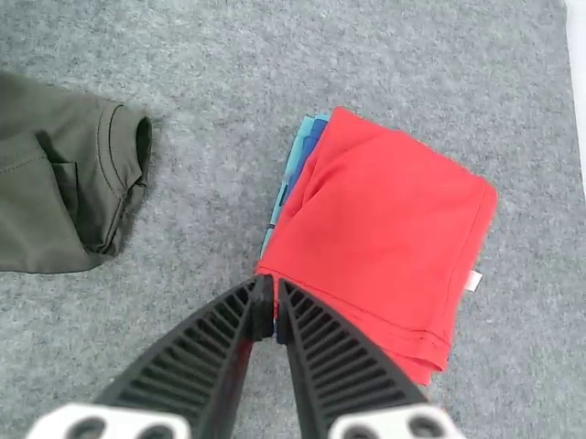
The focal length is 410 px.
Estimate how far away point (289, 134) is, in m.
0.357
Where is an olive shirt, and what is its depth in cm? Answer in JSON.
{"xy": [55, 183], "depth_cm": 28.7}
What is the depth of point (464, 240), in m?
0.306
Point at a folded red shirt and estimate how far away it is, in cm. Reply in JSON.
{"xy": [385, 230], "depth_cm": 30.0}
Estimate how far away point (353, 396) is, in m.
0.084
